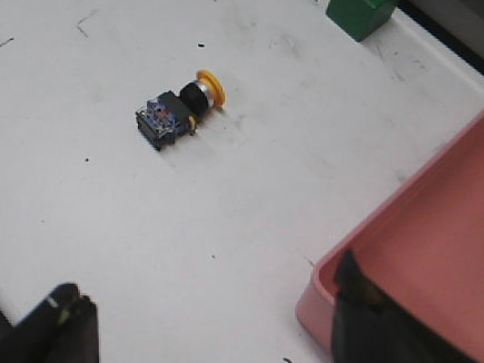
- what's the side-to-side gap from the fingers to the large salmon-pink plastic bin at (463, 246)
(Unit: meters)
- 0.212 meters to the right or so.
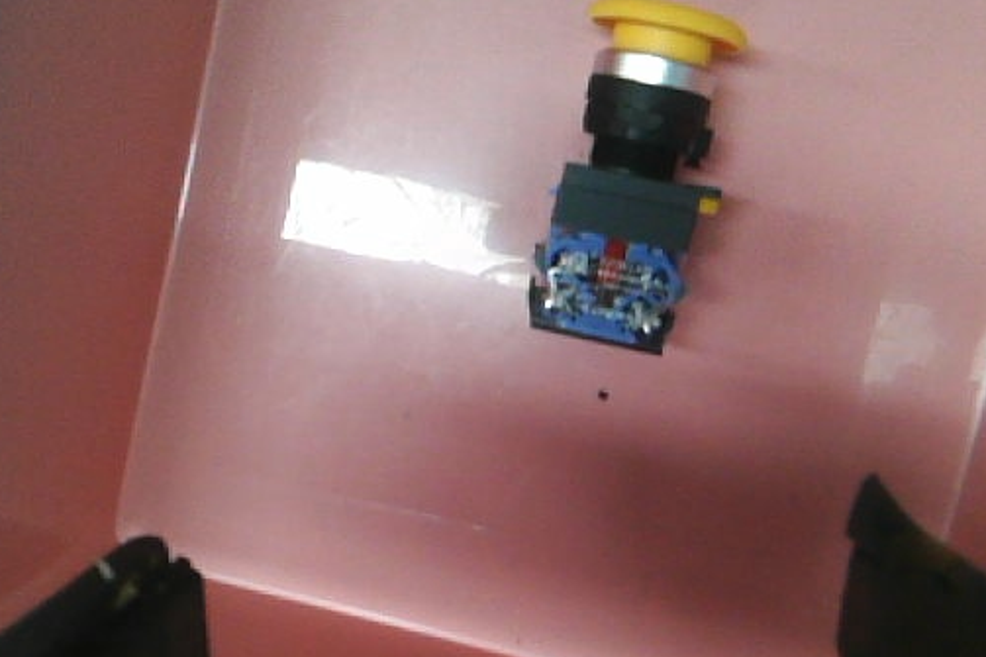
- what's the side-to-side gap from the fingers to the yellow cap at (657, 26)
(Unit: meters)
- 0.031 meters to the right or so.
